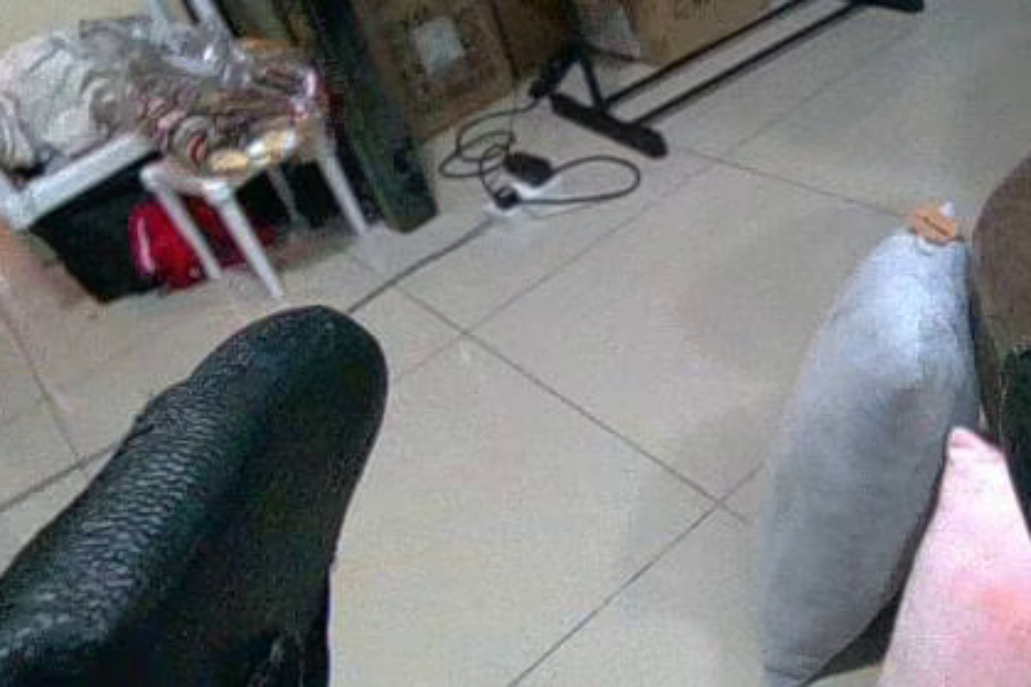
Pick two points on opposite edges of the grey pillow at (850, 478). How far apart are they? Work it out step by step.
Actual size ~ 42.5 cm
Edge pixels: (765, 663), (959, 243)
Size in the image = sqrt((959 - 765)**2 + (663 - 243)**2) = 463 px
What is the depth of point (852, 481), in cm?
80.1
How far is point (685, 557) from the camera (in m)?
1.080
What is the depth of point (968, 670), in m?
0.646
